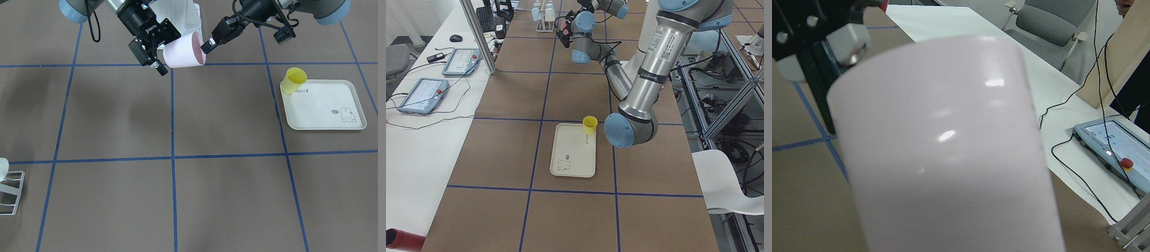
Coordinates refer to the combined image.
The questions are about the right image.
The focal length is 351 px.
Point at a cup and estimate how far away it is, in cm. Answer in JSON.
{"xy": [949, 164], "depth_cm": 10.3}
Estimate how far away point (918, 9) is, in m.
1.559
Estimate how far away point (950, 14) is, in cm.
161.3
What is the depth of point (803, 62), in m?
0.162
